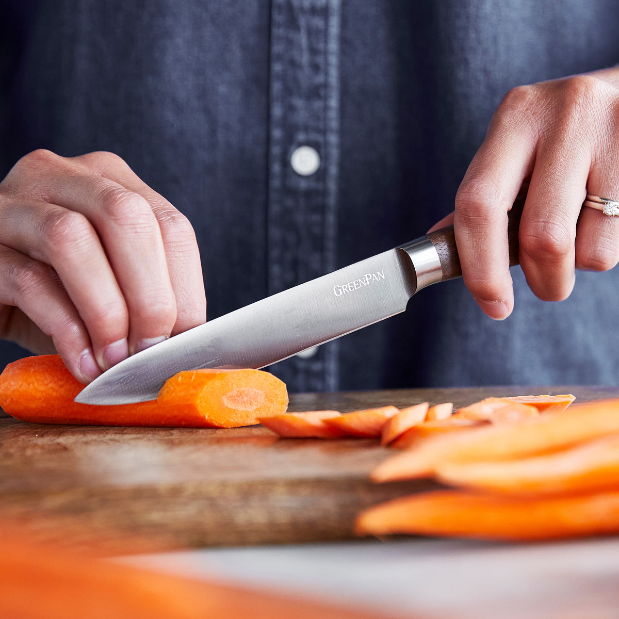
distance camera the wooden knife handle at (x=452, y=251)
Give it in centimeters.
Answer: About 32.9 cm
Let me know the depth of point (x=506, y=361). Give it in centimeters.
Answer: About 42.8 cm
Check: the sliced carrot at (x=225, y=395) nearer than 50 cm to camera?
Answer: Yes
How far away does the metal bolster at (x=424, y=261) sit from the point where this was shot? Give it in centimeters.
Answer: About 32.6 cm
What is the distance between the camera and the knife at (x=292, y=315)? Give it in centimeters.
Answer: About 31.8 cm
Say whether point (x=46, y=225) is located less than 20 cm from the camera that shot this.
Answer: No
